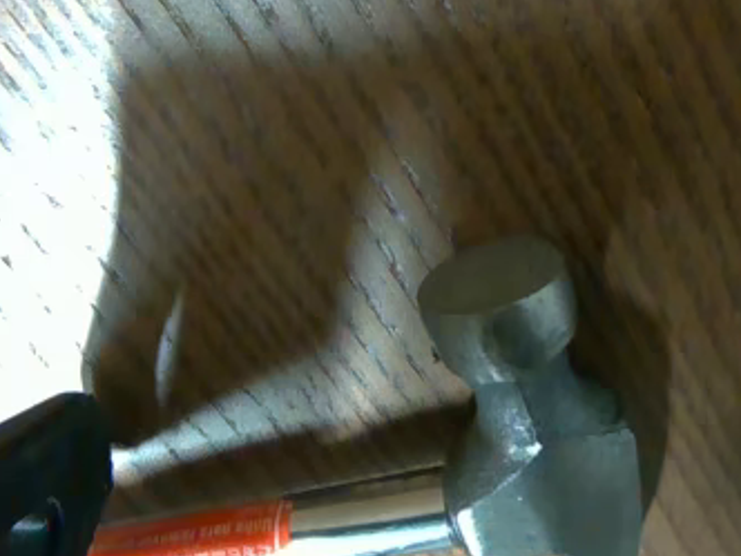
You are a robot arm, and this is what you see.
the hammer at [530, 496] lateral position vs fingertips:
right: 9 mm
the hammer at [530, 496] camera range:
84 mm
